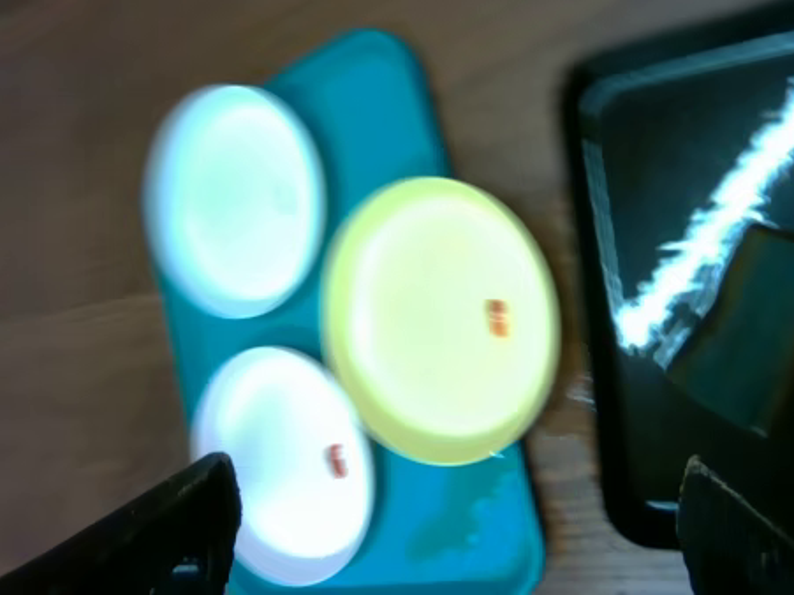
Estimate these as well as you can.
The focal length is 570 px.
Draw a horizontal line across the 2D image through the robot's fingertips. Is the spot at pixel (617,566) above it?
No.
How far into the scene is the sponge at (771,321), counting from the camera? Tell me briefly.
Looks like 304 mm.
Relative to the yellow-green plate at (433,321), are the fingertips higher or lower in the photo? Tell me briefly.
The fingertips are lower in the photo.
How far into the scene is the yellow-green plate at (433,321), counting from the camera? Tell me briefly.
Looks like 394 mm.
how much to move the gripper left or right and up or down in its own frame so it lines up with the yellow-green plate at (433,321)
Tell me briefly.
Move the gripper 17 mm left and 121 mm down.
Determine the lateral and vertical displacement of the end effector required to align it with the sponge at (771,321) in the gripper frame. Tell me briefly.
Move the gripper 168 mm right and 77 mm down.
